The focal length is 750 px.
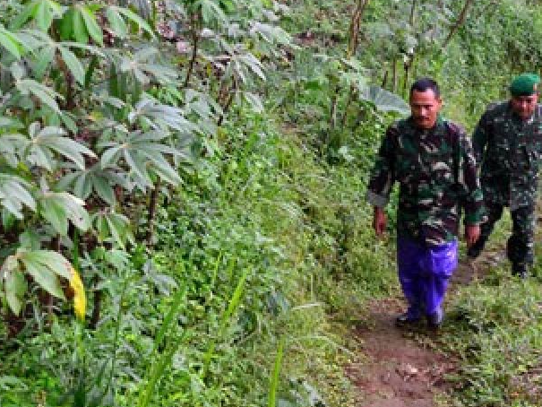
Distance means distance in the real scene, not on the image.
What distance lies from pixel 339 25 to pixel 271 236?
4.00m

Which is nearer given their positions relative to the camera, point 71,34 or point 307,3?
point 71,34

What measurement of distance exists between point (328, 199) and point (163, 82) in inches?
122

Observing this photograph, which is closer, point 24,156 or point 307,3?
point 24,156

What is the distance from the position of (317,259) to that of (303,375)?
1.50 metres

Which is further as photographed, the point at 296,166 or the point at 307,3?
the point at 307,3

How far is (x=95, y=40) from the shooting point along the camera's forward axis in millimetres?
2569

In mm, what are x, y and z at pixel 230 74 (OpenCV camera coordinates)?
(-209, -668, 3907)

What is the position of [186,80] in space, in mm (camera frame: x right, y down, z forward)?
(-469, -688, 4204)

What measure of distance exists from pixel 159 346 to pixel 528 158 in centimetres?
350

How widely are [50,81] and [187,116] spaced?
874 millimetres

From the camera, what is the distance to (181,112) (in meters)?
3.10

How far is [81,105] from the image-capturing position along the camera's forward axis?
3816 mm

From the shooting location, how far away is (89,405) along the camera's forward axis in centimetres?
296

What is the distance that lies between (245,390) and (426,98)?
6.92ft

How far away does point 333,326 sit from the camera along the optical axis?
195 inches

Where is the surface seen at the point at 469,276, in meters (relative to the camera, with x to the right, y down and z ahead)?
(1.64, 0.60, 6.20)

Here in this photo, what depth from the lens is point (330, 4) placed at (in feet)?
28.2

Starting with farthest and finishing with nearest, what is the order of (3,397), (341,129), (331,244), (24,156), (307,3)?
1. (307,3)
2. (341,129)
3. (331,244)
4. (3,397)
5. (24,156)

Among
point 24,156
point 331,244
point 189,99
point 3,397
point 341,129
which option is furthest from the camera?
point 341,129

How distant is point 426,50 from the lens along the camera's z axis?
25.0 ft

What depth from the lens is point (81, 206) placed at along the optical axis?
92.3 inches

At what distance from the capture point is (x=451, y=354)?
190 inches
